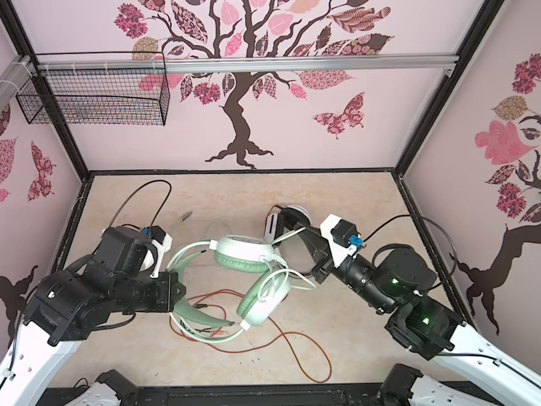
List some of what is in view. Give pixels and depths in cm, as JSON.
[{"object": "red headphone cable", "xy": [284, 336], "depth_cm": 86.2}, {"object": "black wire basket", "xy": [98, 88], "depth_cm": 96.2}]
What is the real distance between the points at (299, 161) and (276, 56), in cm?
42.0
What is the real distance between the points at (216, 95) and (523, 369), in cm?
92.6
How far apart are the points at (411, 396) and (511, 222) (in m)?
0.48
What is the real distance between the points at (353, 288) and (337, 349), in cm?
37.0
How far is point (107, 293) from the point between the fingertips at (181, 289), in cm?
22.0
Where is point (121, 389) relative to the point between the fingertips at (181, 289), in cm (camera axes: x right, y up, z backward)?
-11.8, -19.4, 0.3
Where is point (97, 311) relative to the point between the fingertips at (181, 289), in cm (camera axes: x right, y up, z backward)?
-7.5, 3.1, 22.9
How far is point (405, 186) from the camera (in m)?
1.25
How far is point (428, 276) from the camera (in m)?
0.47
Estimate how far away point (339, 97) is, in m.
1.06
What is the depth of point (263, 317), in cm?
52.4
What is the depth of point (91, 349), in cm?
84.2
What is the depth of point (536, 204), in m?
0.73
